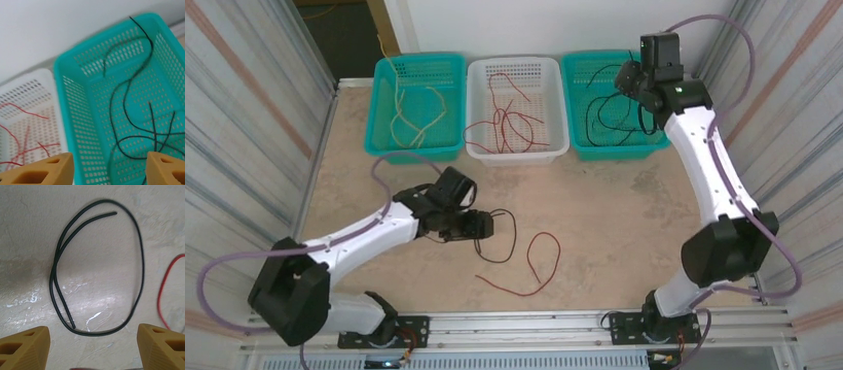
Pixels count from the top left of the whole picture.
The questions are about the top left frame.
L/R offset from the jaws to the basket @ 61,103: 101 millimeters left
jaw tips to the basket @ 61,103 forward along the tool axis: 244 millimeters
